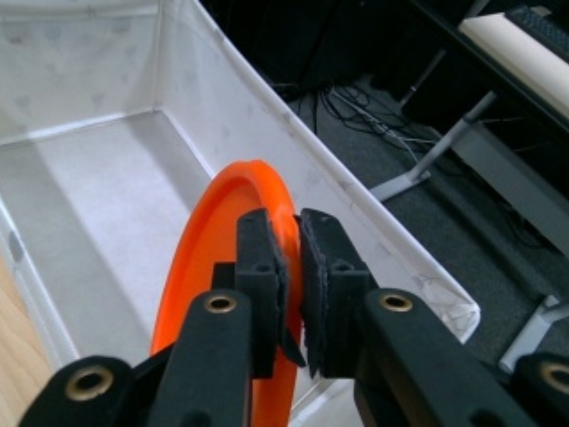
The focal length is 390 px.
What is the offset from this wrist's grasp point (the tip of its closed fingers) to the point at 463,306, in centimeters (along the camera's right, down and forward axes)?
(14.9, 7.2, 22.2)

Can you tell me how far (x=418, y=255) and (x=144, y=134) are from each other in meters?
0.402

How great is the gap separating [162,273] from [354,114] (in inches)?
70.81

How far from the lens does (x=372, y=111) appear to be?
7.025 ft

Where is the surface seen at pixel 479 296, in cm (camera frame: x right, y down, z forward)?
(77.9, 33.3, 161.6)

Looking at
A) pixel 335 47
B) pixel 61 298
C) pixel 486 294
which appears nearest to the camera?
pixel 61 298

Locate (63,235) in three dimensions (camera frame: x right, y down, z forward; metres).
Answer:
(-0.252, 0.025, 0.420)

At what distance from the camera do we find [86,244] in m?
0.425

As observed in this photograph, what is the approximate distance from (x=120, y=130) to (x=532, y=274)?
1877mm

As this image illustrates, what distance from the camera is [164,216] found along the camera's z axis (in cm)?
48.1

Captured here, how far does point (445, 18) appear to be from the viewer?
40.96 inches

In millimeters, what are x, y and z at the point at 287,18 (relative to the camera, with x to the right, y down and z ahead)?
(8, -835, 1656)

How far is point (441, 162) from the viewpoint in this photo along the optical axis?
2052 millimetres

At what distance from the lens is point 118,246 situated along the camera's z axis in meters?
0.437

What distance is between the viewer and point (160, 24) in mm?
486

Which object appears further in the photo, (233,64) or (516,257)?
(516,257)

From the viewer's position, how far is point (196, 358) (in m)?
0.059

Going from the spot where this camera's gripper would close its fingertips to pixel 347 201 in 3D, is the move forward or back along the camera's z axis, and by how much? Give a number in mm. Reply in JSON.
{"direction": "forward", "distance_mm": 277}

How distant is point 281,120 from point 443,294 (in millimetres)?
231

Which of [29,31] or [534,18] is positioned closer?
[29,31]

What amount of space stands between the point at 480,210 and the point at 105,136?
1852mm

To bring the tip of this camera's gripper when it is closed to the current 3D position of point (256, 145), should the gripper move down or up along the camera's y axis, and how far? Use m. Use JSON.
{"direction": "up", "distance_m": 0.088}

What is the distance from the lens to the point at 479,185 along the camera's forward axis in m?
2.027

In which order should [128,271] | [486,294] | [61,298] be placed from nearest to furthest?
[61,298] < [128,271] < [486,294]

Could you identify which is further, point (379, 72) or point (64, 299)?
point (379, 72)

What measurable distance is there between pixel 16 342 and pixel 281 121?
34.2 centimetres

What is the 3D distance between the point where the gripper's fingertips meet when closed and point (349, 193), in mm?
279
